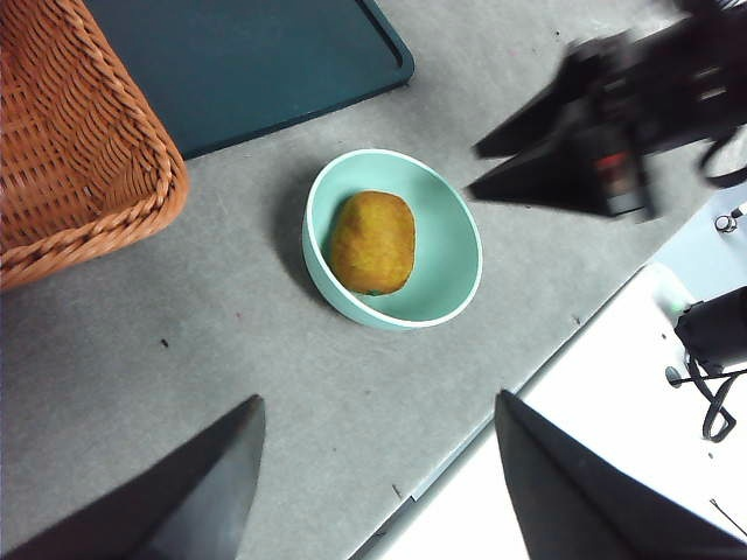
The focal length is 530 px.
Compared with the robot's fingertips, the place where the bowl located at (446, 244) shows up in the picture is higher.
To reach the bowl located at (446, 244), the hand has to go right.
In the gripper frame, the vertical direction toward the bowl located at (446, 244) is down.
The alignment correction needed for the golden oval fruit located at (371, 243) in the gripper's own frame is 0.3 inches to the left and 0.9 inches down.
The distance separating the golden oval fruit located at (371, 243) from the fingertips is 8.3 inches.
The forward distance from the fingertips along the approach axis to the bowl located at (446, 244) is 10.0 inches.
